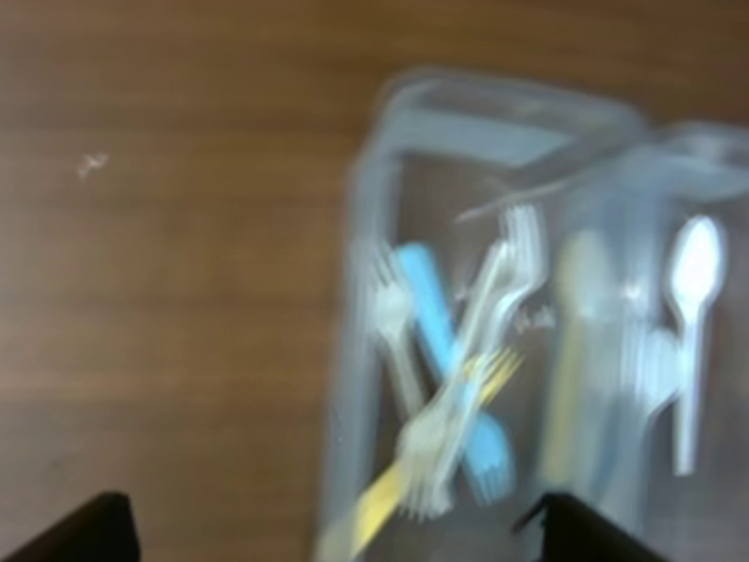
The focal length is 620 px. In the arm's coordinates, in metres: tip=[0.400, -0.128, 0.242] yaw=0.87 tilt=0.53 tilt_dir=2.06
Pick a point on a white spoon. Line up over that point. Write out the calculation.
White spoon: at (696, 268)
Spot straight below the gripper: (241, 377)
Gap right in the picture ≈ 0.291 m
Gap up in the picture ≈ 0.068 m
Picture right, in the arm's axes = (cos(yaw), sin(yaw)) = (cos(0.87), sin(0.87)) = (0.645, 0.764)
Picture up, in the arm's axes = (-sin(yaw), cos(yaw)) = (-0.764, 0.645)
Move = gap right × picture right + gap up × picture up = 0.291 × (0.645, 0.764) + 0.068 × (-0.764, 0.645) = (0.136, 0.266) m
Target = tip + move = (0.400, -0.128) + (0.136, 0.266) = (0.536, 0.138) m
Distance to move = √(0.136² + 0.266²) = 0.299 m
Lined up before moving (within 0.02 m)? 0.299 ≥ 0.02, so no
